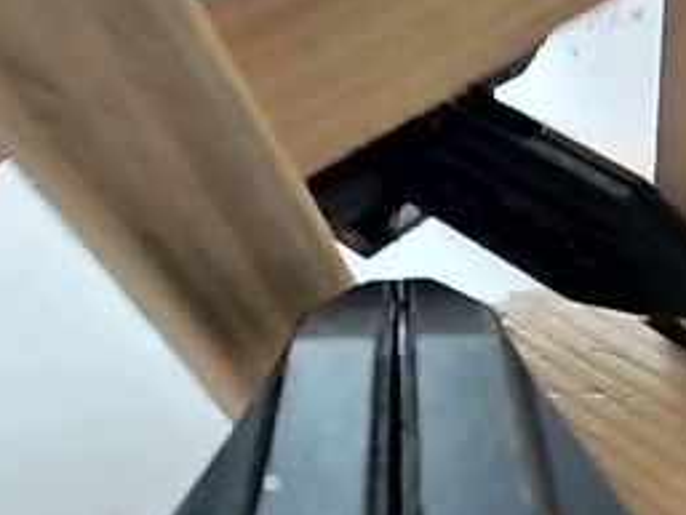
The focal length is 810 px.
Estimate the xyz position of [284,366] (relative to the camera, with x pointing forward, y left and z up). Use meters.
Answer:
(0.083, 0.006, -0.011)

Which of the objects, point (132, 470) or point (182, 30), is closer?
point (182, 30)

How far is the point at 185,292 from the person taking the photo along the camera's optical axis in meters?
0.105

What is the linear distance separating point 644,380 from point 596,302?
3.4 cm

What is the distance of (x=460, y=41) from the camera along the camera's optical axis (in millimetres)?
120

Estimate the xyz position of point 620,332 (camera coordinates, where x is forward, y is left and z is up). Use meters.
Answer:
(0.212, -0.075, -0.020)

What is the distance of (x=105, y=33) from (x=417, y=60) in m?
0.047

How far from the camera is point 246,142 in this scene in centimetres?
10.0

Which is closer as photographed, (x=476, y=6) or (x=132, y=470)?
(x=476, y=6)

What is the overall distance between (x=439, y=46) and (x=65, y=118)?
54 millimetres

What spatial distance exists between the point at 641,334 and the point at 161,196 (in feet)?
0.501

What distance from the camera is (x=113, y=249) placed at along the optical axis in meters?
0.103

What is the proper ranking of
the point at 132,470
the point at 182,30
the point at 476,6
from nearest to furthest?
1. the point at 182,30
2. the point at 476,6
3. the point at 132,470

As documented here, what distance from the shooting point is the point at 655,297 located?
0.551 ft

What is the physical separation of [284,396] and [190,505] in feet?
0.042

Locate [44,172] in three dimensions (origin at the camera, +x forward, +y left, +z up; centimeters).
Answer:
(9.7, 3.4, 1.0)

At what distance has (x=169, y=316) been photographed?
0.108m

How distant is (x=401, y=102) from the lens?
12.2 cm

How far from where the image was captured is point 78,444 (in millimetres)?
230

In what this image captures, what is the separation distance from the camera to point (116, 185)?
0.097 meters

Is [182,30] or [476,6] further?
[476,6]

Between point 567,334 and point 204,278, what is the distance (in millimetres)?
137

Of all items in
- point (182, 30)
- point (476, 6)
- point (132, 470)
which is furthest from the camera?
point (132, 470)
